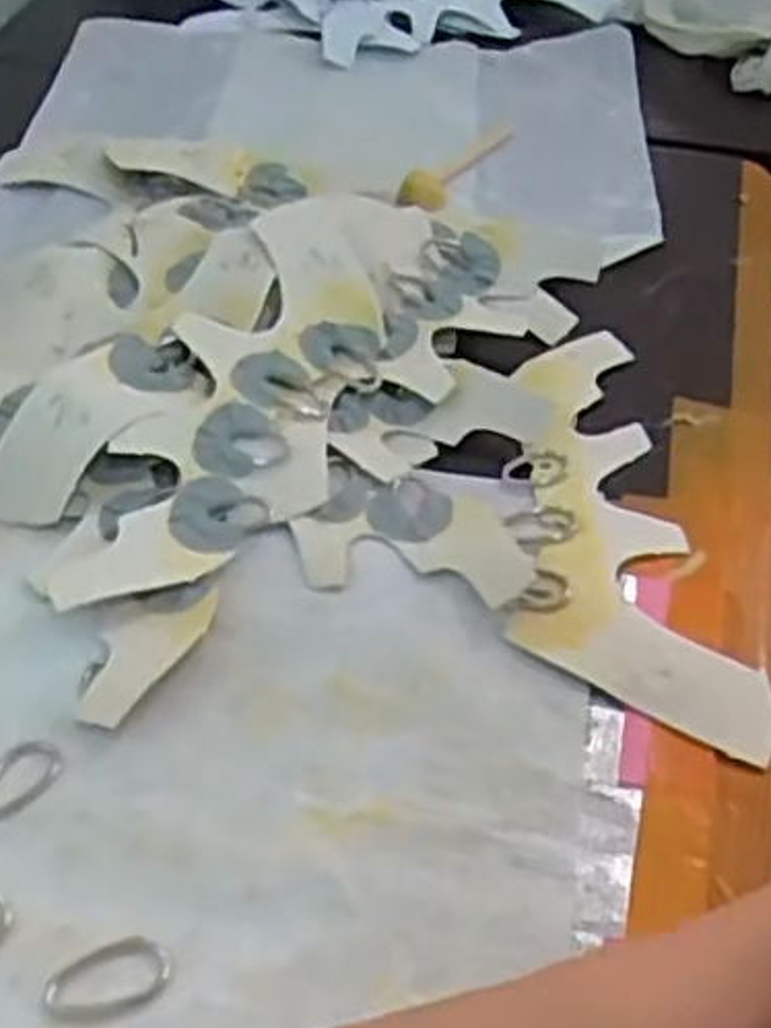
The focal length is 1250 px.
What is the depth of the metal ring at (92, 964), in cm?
34.8
